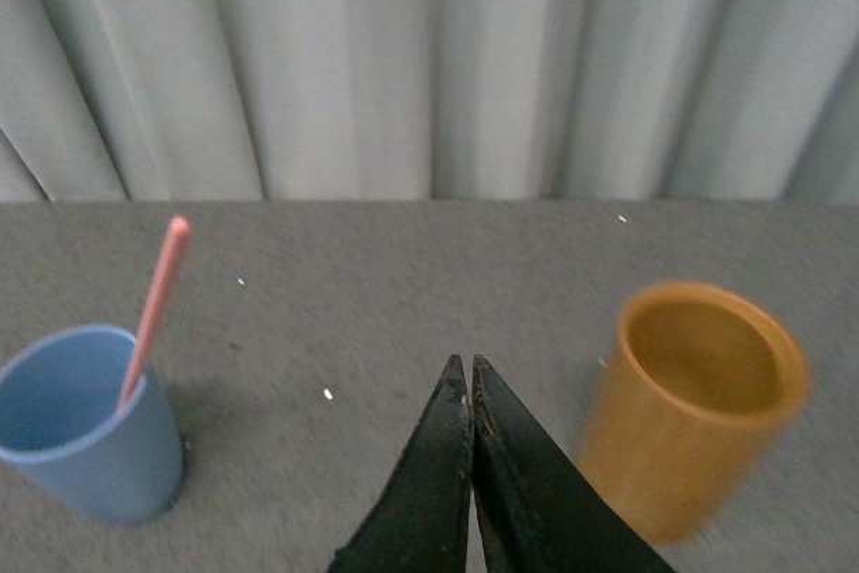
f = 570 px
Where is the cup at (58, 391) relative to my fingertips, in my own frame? left: 20.1 centimeters, down: 15.6 centimeters, forward: 14.9 centimeters
